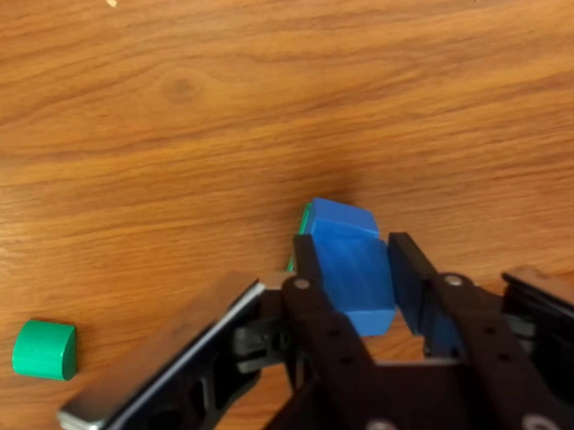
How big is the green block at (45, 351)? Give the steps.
True size ≈ 3.3 cm
Edge pixels: (42, 377), (50, 322)
Apparent size = √((50 − 42)² + (377 − 322)²) = 56 px
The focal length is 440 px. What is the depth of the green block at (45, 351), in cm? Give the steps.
Distance from the camera = focal length × true size / apparent size = 440 × 3.3 / 56 = 25.9 cm
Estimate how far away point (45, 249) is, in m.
0.249
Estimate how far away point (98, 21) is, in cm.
20.7
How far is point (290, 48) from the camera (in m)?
0.203
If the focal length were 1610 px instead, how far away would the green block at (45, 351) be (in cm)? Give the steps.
Distance from the camera = focal length × true size / apparent size = 1610 × 3.3 / 56 = 94.9 cm
